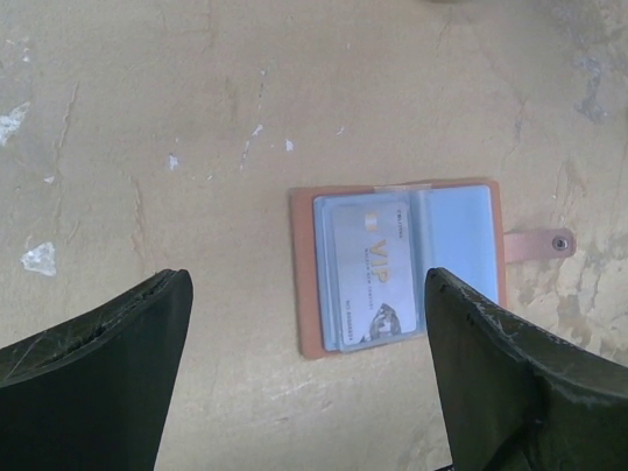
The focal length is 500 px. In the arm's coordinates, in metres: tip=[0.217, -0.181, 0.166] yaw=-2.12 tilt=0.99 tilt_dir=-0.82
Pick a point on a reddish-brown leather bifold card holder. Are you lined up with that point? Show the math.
Reddish-brown leather bifold card holder: at (396, 267)
Going straight down, the gripper lands at: (214, 265)
Error right in the picture: about 0.115 m
Error up in the picture: about -0.002 m
Picture right, in the arm's axes = (cos(yaw), sin(yaw)) = (cos(-2.12), sin(-2.12)) = (-0.522, -0.853)
Picture up, in the arm's axes = (-sin(yaw), cos(yaw)) = (0.853, -0.522)
Move = error right * picture right + error up * picture up = 0.115 * (-0.522, -0.853) + (-0.002) * (0.853, -0.522) = (-0.062, -0.097) m
Goal = tip + move = (0.217, -0.181) + (-0.062, -0.097) = (0.155, -0.278) m
Distance to move = sqrt((-0.062)^2 + (-0.097)^2) = 0.115 m
Lined up (within 0.02 m)? 0.115 >= 0.02, so no
